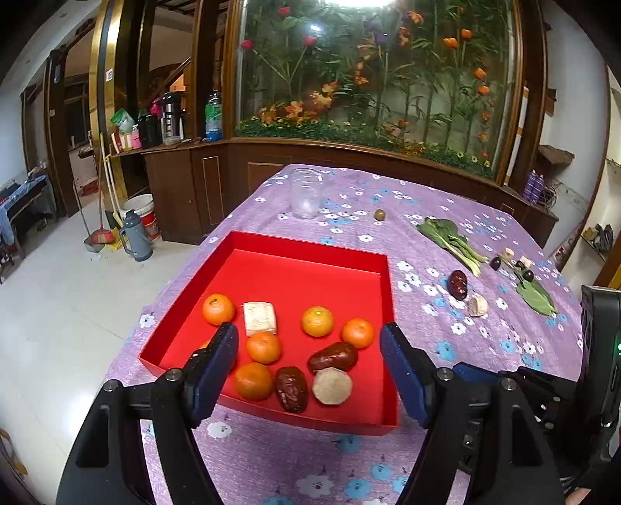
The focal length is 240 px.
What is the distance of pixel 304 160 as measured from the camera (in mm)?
1316

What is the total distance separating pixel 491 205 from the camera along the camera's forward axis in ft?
4.080

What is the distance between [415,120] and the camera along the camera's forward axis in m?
1.143

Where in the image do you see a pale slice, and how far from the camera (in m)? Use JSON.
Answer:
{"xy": [477, 306], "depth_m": 0.268}

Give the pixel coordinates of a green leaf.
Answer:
(538, 297)

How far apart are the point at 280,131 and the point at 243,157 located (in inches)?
11.05

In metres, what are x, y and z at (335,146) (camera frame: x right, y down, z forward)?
(0.145, -0.646, 1.227)

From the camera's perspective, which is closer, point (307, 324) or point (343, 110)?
point (307, 324)

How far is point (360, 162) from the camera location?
1.276 metres

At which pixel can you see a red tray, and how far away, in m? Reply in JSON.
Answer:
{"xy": [303, 247], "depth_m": 0.340}

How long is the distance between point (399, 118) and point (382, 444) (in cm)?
149.1

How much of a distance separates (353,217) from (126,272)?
1.630 meters

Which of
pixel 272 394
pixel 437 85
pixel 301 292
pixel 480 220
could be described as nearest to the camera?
pixel 272 394

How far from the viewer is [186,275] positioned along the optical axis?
11.90 inches

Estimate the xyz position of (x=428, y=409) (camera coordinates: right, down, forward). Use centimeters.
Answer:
(3.9, 4.9, 6.1)

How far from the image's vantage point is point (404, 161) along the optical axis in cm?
122.4

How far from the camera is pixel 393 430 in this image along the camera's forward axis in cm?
16.7

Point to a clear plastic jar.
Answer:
(307, 192)

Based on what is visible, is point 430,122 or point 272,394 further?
point 430,122

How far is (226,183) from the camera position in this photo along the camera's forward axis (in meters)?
1.459

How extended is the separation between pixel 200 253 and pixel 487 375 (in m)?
0.388
